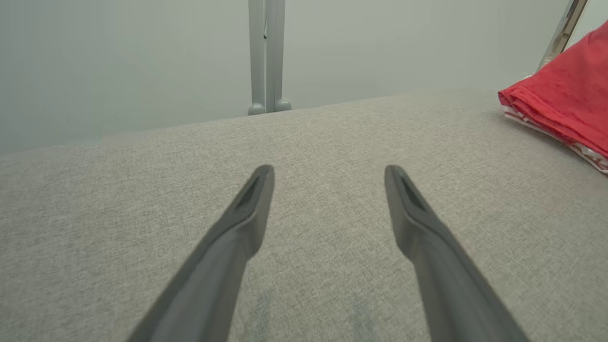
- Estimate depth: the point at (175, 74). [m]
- The depth is 0.535 m.
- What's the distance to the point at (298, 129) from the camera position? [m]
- Close to 0.296 m.
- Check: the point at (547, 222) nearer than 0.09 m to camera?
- no
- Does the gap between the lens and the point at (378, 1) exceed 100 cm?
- no
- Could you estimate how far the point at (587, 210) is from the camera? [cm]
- I'd say 21.5 cm.
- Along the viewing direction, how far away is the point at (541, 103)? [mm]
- It's about 318 mm away.
